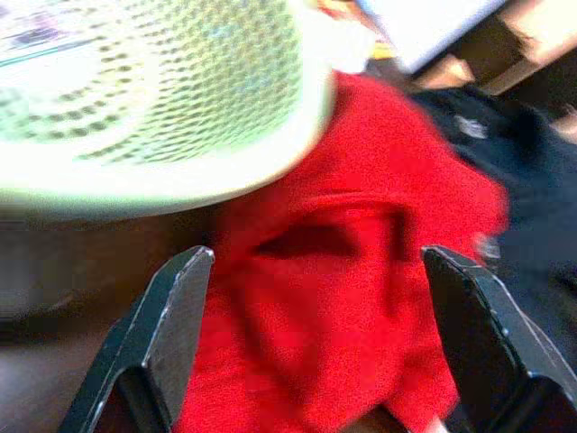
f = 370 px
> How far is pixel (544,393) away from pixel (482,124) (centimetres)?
Approximately 46.4 cm.
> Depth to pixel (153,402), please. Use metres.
0.068 m or so.
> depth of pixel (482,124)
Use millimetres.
About 458 mm.
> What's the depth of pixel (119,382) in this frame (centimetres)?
Somewhere near 6.2 cm.
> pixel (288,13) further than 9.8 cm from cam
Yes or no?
Yes
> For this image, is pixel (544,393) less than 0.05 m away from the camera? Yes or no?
No
